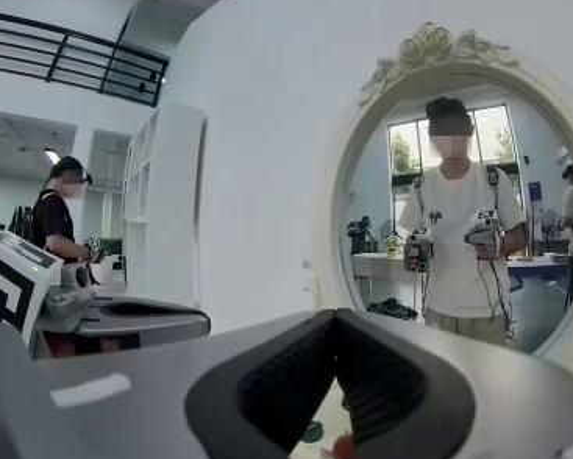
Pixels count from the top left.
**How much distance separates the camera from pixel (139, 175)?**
53.1 in.

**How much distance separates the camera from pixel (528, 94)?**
8.0 in.

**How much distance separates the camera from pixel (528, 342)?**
9.6 in.

